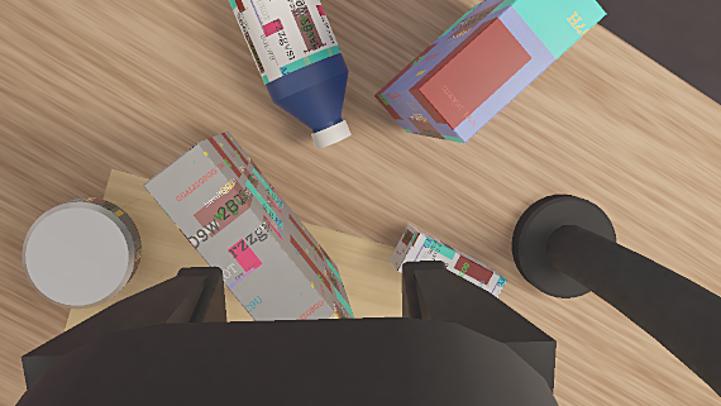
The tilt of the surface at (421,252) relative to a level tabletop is 0 degrees.
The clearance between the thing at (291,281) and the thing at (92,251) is 7.0 cm.
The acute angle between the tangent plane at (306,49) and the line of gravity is 79 degrees.
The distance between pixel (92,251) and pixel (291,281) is 23.5 cm.
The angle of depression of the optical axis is 80 degrees.
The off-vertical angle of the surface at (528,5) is 90 degrees.
